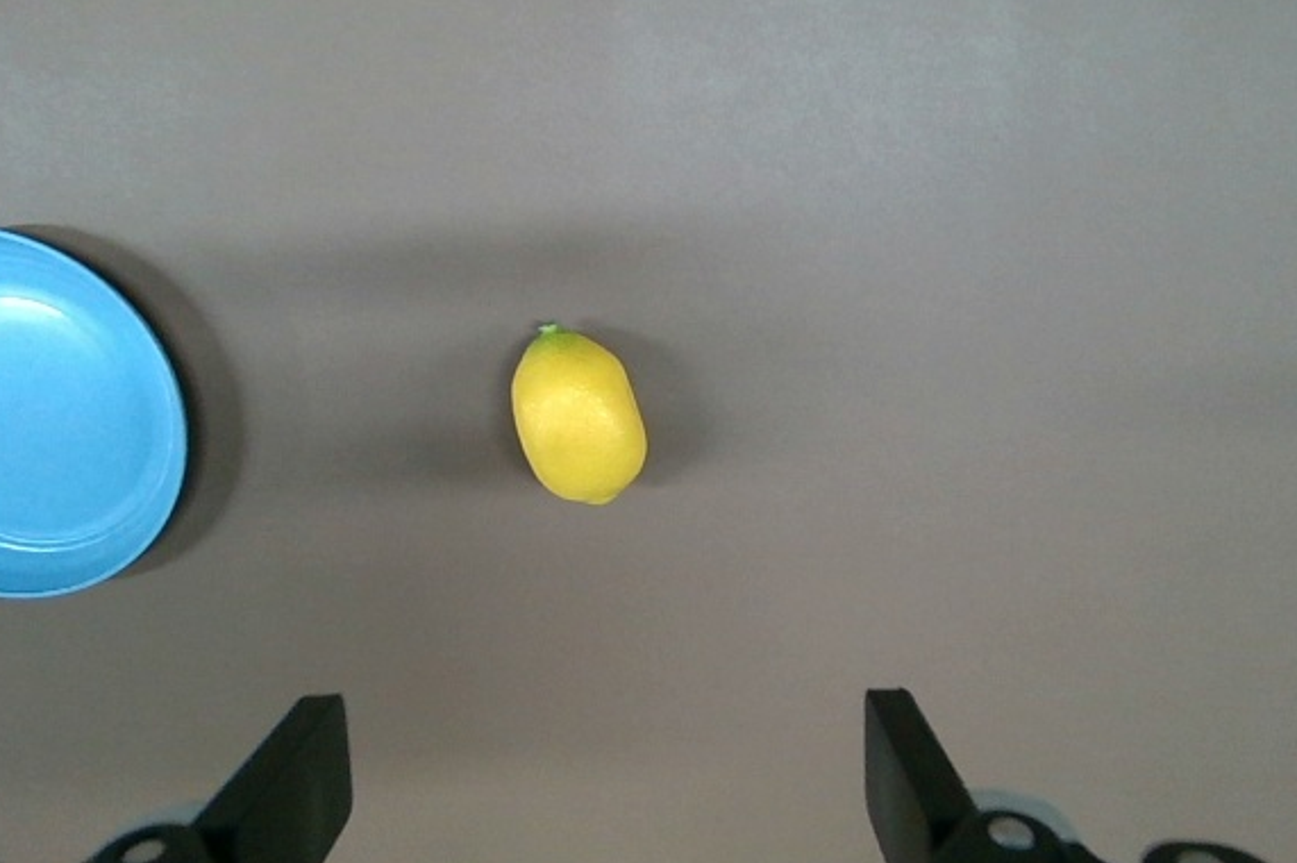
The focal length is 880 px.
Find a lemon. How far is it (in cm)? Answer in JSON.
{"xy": [575, 416], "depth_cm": 41.5}
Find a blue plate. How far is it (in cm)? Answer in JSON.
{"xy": [37, 414], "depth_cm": 46.2}
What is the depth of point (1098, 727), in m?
0.52
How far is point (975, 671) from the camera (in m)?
0.51
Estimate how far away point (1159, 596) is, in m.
0.50
